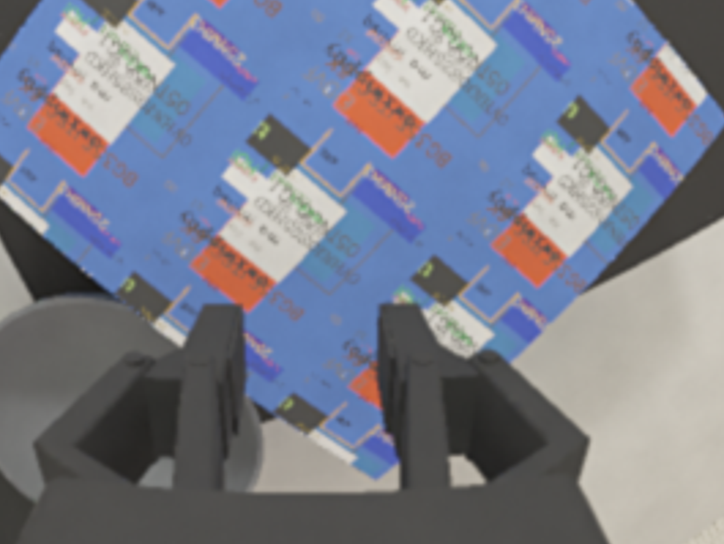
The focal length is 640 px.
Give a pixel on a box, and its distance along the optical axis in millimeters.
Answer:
(334, 88), 201 millimeters

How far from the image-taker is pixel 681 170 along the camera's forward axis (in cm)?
22.4

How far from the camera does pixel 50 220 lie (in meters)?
0.211

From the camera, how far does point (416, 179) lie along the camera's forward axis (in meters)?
0.216

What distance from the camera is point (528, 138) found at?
21.4 cm

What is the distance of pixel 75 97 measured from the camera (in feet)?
0.638

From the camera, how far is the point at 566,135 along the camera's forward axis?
21.5 cm

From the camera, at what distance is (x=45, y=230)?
0.213 metres

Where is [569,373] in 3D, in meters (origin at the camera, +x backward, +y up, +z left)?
(-0.362, -0.063, -0.121)

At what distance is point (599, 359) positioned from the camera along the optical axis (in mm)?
361
